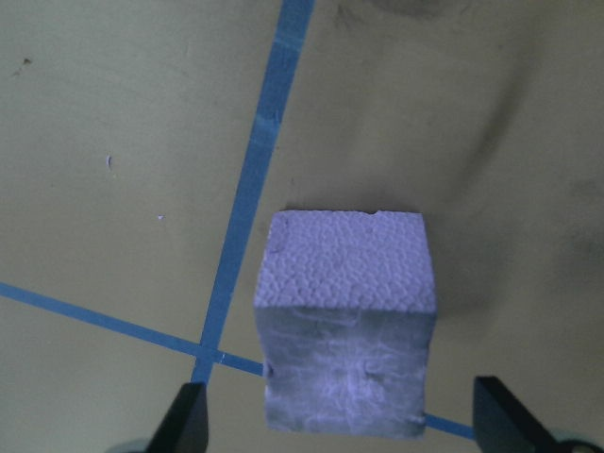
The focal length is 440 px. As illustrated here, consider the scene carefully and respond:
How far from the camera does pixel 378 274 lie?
5.46 inches

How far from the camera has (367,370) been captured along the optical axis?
0.139 meters

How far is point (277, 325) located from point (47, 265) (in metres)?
0.148

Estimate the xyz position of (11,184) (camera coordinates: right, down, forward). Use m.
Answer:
(-0.132, -0.019, 0.194)

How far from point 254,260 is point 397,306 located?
0.289ft

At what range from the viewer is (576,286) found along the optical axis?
183mm

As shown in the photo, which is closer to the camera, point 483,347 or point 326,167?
point 326,167

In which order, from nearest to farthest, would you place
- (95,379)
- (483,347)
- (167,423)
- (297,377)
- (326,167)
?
1. (167,423)
2. (297,377)
3. (326,167)
4. (483,347)
5. (95,379)

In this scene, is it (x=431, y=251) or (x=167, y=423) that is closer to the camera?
(x=167, y=423)

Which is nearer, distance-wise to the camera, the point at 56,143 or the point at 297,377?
the point at 297,377

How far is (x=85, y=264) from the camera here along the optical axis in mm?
214

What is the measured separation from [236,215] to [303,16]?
0.083m

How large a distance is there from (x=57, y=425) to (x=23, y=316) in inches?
4.10

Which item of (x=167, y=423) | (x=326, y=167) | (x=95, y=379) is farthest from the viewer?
(x=95, y=379)

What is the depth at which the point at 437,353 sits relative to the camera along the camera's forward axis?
21.4cm

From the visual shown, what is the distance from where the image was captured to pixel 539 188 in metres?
0.162

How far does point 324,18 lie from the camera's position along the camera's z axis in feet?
0.466

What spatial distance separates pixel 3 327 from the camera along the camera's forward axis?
24.9 cm

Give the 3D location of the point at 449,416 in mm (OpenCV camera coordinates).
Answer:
(78, 104, 238)

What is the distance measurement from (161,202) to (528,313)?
168 millimetres

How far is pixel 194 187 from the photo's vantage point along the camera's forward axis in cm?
18.2

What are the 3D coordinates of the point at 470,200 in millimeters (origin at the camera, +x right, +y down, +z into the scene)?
(64, -10, 168)

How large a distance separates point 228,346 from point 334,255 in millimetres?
111
